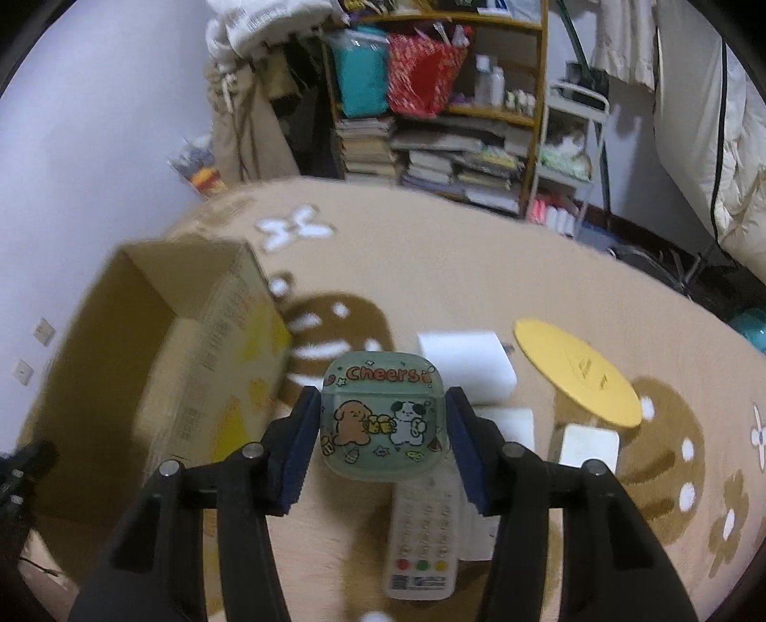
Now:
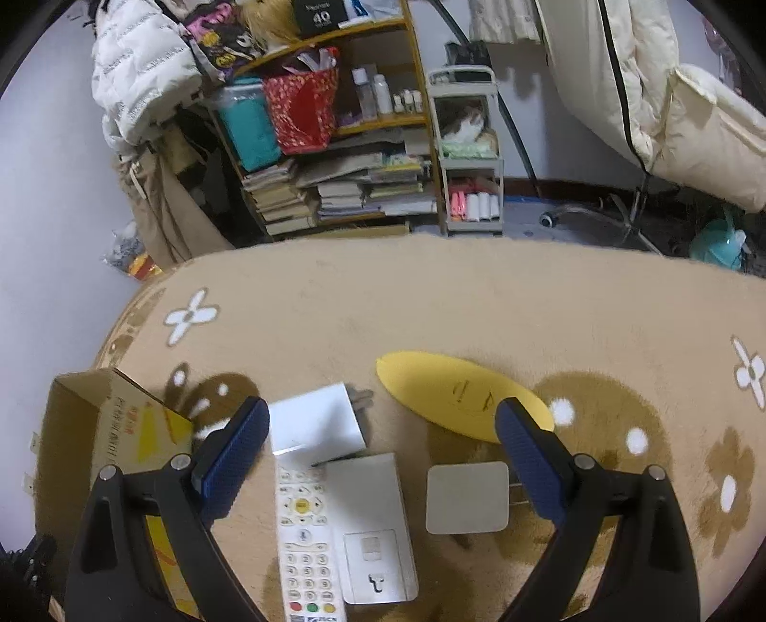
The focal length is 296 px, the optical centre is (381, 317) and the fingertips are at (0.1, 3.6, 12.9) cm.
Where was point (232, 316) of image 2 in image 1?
[352, 239]
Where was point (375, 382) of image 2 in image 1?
[512, 340]
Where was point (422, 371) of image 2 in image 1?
[554, 341]
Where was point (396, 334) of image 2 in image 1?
[528, 303]
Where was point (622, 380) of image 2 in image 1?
[685, 399]
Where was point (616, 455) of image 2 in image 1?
[674, 456]
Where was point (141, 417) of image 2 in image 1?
[255, 312]
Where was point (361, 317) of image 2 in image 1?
[495, 278]
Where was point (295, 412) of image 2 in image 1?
[447, 348]
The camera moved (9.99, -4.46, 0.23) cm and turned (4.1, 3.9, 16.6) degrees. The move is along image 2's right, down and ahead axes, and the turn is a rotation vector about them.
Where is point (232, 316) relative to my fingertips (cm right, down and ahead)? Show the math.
Same point in image 1: (352, 239)
Lens distortion: too large to triangulate
Depth by eye ~ 31.1 cm
Right of the camera ~ -17.2 cm
Down from the camera ~ -0.1 cm
From the fingertips = (right, down, depth) - fingertips = (-17.2, -0.1, 31.1) - (0.1, 3.6, 12.9) = (-17.3, -3.7, 18.2) cm
Is that point where the fingertips would close? no
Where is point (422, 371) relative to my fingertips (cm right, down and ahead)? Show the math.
Same point in image 1: (554, 341)
Lens distortion: too large to triangulate
Depth by eye ~ 22.1 cm
Right of the camera ~ 3.2 cm
Down from the camera ~ 4.1 cm
From the fingertips = (right, down, depth) - fingertips = (3.2, 4.1, 22.1) - (0.1, 3.6, 12.9) = (3.1, 0.5, 9.2) cm
Is that point where the fingertips would close? no
